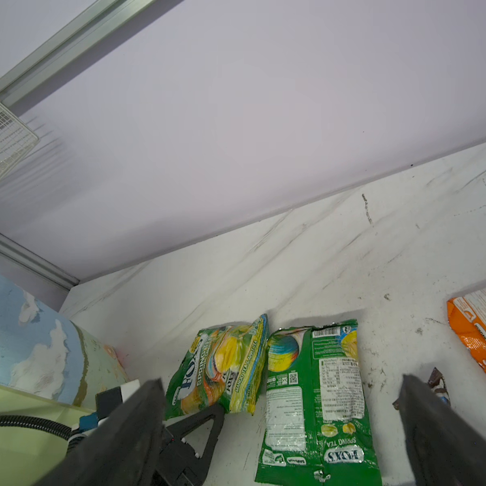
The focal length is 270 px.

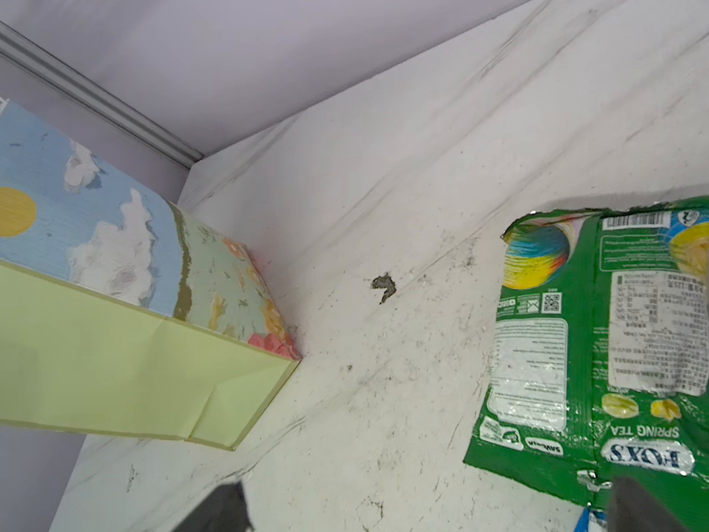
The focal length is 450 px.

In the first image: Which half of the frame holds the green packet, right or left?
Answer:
right
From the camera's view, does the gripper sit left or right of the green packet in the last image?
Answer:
left
